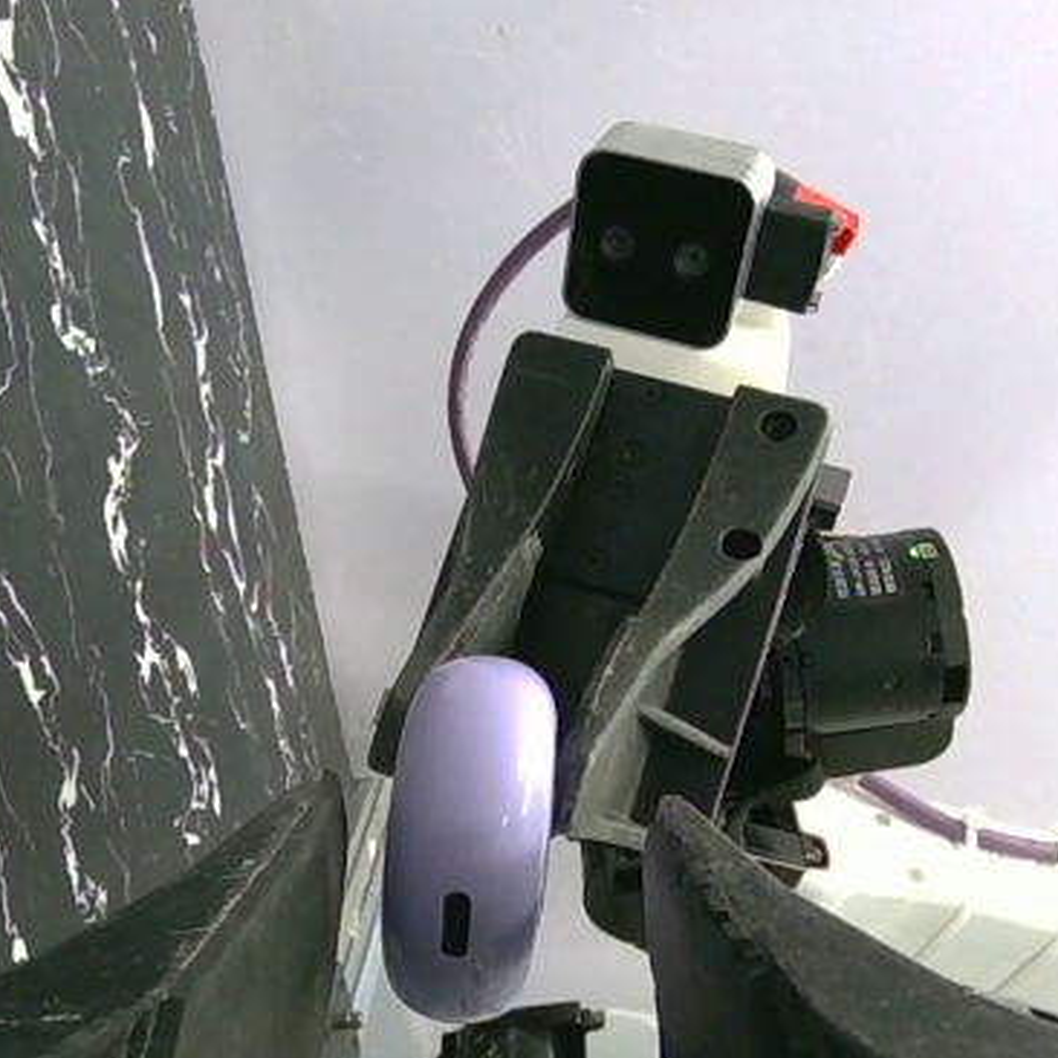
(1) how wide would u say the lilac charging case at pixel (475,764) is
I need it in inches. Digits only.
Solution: 0.8
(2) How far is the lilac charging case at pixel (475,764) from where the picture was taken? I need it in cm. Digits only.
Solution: 14.3
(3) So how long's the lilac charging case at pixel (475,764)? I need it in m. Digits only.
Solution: 0.049
